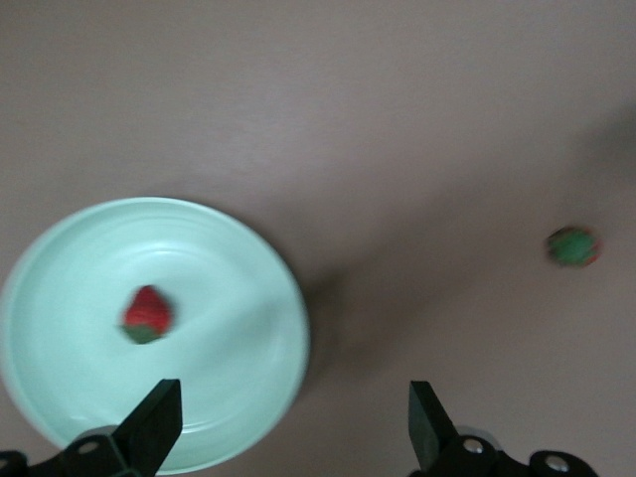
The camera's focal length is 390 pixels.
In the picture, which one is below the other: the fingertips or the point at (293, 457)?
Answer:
The point at (293, 457).
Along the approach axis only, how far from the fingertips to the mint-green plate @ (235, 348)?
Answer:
11.7 centimeters.
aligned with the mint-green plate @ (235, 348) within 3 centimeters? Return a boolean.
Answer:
False
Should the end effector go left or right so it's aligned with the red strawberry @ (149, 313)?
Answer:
Left.
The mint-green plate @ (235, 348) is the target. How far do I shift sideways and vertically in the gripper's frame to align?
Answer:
Left 5.3 centimeters, down 2.6 centimeters.
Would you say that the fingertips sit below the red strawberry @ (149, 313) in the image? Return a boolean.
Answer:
True.
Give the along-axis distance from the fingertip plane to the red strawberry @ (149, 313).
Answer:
8.9 centimeters.
